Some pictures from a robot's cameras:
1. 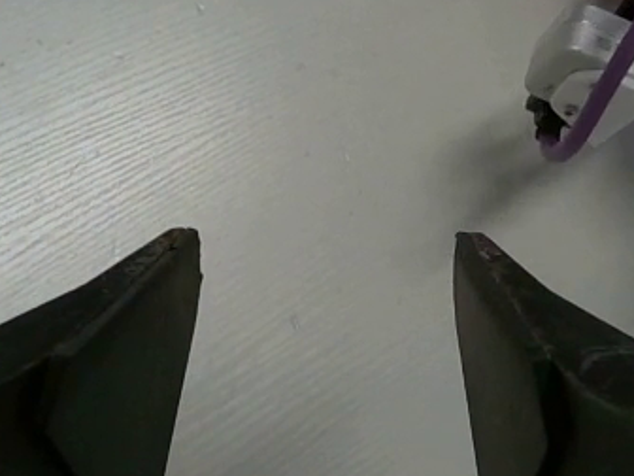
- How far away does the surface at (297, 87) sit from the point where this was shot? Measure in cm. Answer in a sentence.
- The surface at (297, 87) lies at roughly 35.4 cm from the camera.
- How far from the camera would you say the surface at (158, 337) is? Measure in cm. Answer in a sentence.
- Along the camera's viewing axis, the surface at (158, 337) is 12.2 cm out.
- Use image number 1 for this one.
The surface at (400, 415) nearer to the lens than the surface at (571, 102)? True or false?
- false
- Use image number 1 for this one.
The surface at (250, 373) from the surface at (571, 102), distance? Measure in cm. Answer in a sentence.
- Between the surface at (250, 373) and the surface at (571, 102), the distance is 17.6 cm.
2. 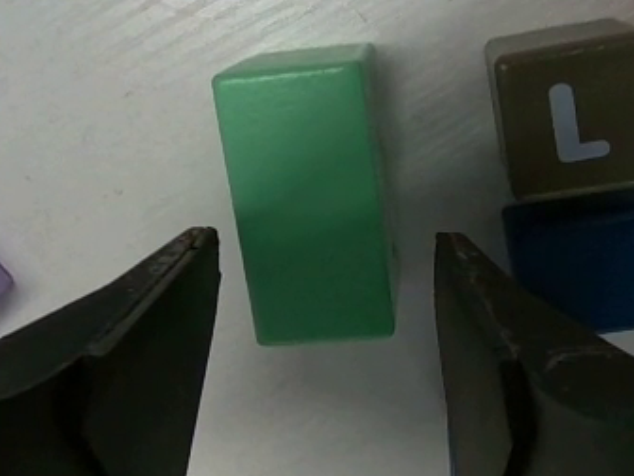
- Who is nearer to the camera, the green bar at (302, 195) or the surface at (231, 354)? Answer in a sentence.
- For the green bar at (302, 195) versus the surface at (231, 354), closer to the camera is the green bar at (302, 195).
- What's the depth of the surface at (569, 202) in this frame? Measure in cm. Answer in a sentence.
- The surface at (569, 202) sits 16.6 cm from the camera.
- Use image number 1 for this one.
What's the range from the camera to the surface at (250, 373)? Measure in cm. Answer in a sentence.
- Measured from the camera, the surface at (250, 373) is 33.1 cm away.
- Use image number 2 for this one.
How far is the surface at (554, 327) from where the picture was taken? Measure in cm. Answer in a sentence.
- The depth of the surface at (554, 327) is 9.4 cm.
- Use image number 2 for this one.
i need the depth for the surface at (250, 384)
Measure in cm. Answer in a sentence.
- The camera sees the surface at (250, 384) at a depth of 20.0 cm.
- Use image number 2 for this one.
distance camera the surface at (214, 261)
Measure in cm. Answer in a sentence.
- The surface at (214, 261) is at a depth of 14.8 cm.
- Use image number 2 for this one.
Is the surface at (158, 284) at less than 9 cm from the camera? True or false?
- false
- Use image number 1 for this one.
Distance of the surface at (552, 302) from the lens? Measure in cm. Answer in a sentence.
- The depth of the surface at (552, 302) is 10.3 cm.
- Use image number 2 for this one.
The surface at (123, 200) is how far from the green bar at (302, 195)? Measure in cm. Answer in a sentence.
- From the green bar at (302, 195) to the surface at (123, 200) it is 5.9 cm.
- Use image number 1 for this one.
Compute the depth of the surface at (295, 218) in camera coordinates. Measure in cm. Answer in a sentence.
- As far as I can tell, the surface at (295, 218) is 34.6 cm from the camera.
